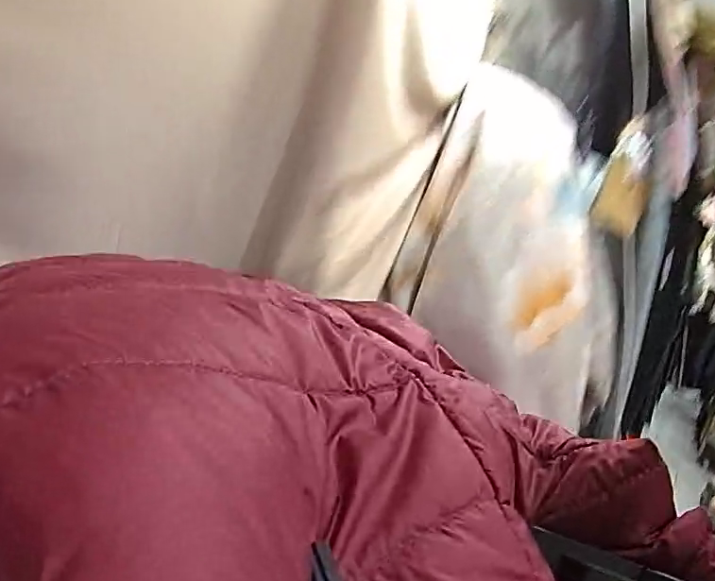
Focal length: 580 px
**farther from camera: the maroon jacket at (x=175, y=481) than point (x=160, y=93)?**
no

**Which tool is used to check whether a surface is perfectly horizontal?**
A spirit level

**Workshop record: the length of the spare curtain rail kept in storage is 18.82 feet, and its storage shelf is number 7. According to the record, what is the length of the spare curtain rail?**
18.82 feet

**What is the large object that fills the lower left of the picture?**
It is a maroon quilted item that looks like a padded jacket.

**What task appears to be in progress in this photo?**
Apparently handling a garment

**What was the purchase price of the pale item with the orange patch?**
The photo cannot tell this.

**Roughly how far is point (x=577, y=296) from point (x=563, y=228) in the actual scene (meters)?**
0.094

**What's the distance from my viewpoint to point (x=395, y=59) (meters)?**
0.755

